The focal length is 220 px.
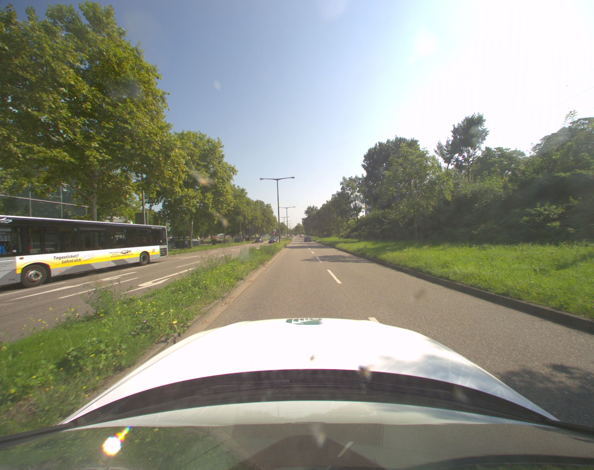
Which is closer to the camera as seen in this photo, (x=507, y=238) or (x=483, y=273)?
(x=483, y=273)

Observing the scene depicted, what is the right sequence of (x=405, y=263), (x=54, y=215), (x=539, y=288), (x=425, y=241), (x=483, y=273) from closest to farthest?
(x=539, y=288) → (x=483, y=273) → (x=405, y=263) → (x=425, y=241) → (x=54, y=215)

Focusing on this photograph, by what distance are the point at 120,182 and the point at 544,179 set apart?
3030 centimetres

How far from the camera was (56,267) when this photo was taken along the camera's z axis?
9.24 meters

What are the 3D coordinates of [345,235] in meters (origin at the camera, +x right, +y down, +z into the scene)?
(10.05, 0.40, 50.15)

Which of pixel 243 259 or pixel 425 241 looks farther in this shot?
pixel 425 241

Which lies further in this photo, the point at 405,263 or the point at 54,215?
the point at 54,215

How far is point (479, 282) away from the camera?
18.5ft

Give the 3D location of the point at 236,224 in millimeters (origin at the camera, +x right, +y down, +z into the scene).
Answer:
(-16960, -2342, 58039)

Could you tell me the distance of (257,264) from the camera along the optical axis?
9960 mm

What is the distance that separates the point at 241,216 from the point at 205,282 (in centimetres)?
4490

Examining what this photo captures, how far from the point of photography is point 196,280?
5641 mm

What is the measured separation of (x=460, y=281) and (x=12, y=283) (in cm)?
1467

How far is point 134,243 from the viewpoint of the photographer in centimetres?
1401

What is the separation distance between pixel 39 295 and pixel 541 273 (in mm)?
15071

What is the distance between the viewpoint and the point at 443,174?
45.1 feet

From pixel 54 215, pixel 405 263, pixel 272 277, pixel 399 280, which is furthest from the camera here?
pixel 54 215

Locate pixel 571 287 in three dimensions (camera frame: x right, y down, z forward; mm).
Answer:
(5657, 1105, 4651)

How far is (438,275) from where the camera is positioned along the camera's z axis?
7115mm

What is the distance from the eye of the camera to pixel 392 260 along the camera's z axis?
34.6 feet

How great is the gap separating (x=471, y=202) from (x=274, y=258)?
49.7 ft

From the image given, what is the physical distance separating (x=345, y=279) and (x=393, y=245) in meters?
13.8

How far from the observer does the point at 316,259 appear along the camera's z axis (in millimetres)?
14244
